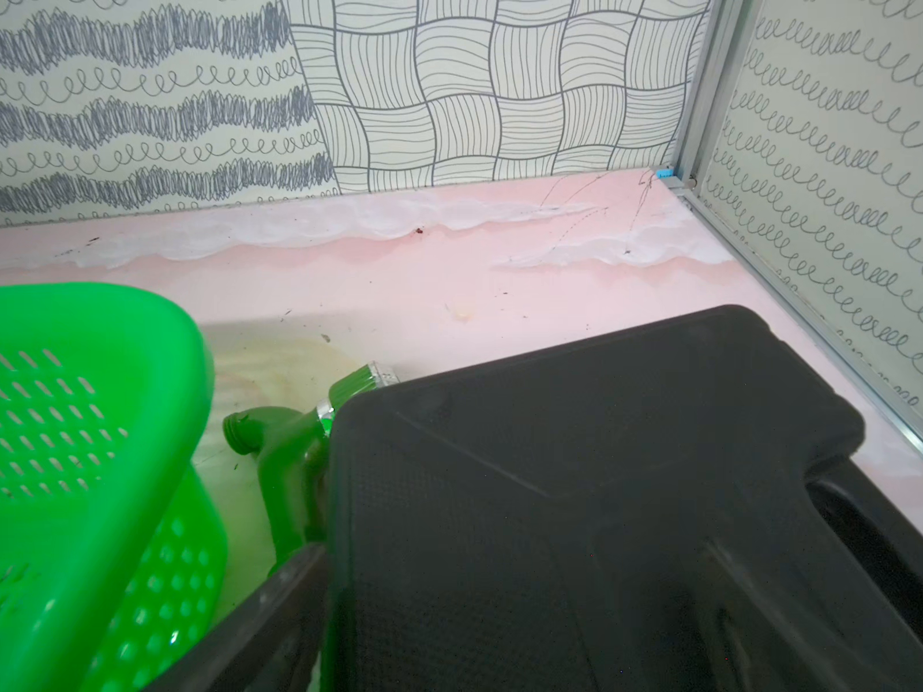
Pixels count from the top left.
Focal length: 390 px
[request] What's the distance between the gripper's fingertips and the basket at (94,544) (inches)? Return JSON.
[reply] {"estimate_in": 3.3}
